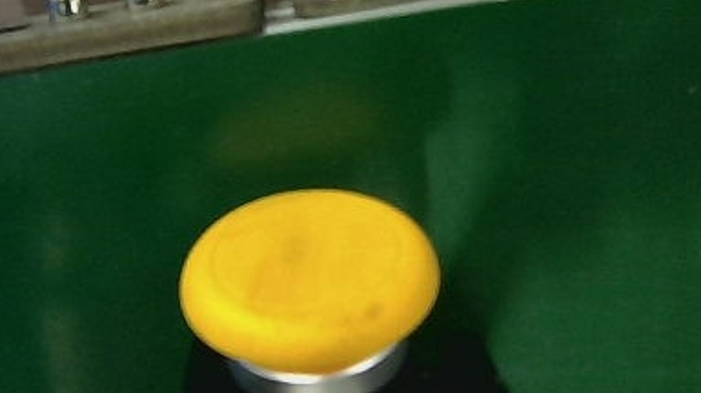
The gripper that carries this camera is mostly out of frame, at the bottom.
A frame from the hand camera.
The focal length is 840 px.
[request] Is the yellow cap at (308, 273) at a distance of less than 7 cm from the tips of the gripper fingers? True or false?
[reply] True
